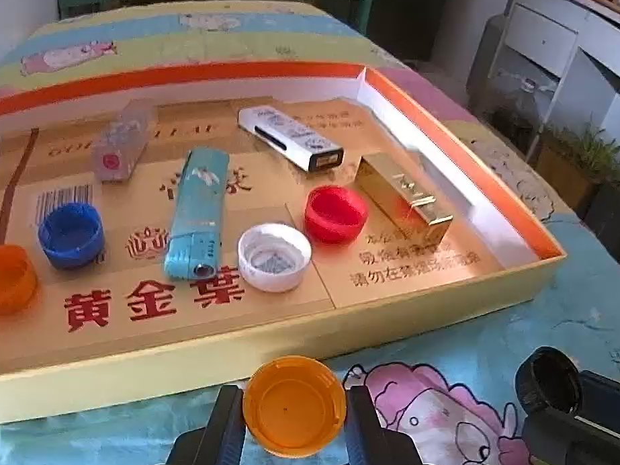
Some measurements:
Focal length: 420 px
Q1. What's the z-distance of the shallow box from the camera? Use a full sentence.
A1. The shallow box appears at a camera distance of 12.9 cm.

Q2. Tell me how wide the lighter is. Use a full sentence.
A2. A grasp on the lighter requires a jaw opening of about 2.3 cm.

